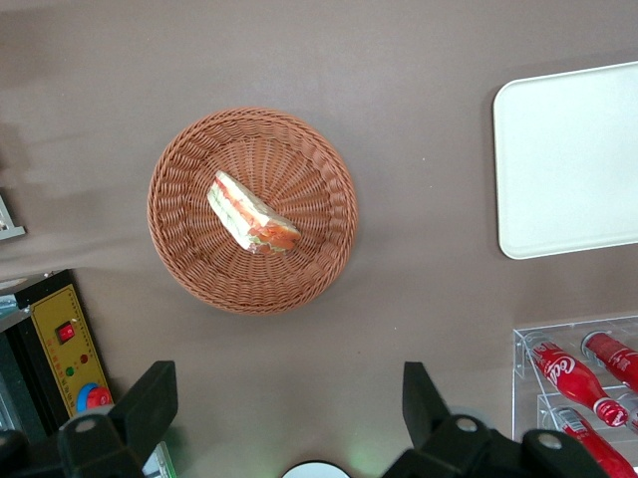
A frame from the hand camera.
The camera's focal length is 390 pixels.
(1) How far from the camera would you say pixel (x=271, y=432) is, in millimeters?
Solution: About 686 millimeters from the camera.
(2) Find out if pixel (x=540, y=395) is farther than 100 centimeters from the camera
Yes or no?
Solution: no
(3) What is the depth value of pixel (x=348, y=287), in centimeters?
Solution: The camera is 62.1 centimeters from pixel (x=348, y=287).
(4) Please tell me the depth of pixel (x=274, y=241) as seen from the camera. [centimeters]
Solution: 51.6 centimeters.
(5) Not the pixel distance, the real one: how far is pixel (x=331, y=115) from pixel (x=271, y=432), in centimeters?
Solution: About 54.8 centimeters.
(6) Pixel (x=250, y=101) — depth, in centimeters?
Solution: 55.4 centimeters, roughly.
